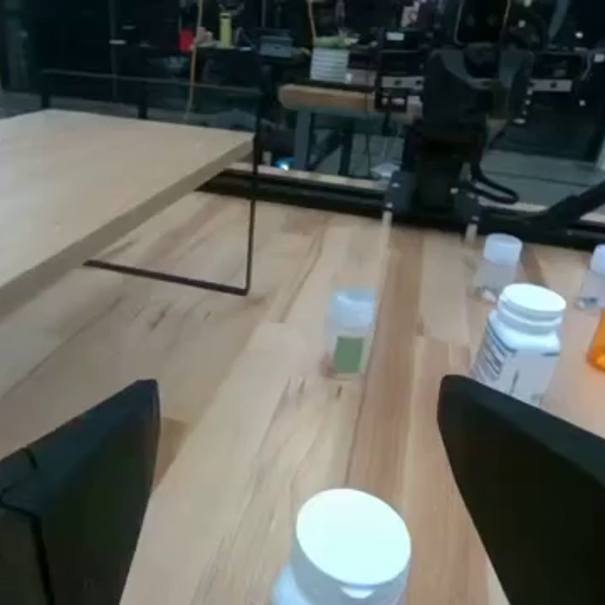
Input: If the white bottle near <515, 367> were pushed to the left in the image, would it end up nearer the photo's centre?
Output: Yes.
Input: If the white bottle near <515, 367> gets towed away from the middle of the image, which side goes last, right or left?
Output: Left.
